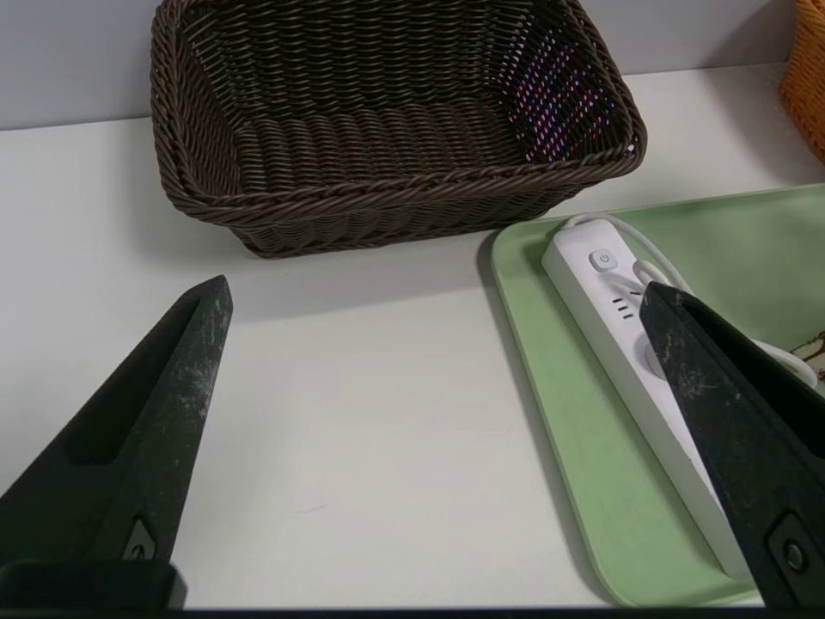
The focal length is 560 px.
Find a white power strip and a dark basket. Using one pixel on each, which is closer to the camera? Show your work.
White power strip: at (589, 259), depth ≈ 37.9 cm
Dark basket: at (371, 123), depth ≈ 46.0 cm
Compare the depths: 37.9 < 46.0
Closer: white power strip
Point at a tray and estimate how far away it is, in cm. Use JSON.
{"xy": [754, 243], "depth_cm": 43.3}
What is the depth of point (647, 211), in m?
0.431
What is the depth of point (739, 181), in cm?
47.0
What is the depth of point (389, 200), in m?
0.310
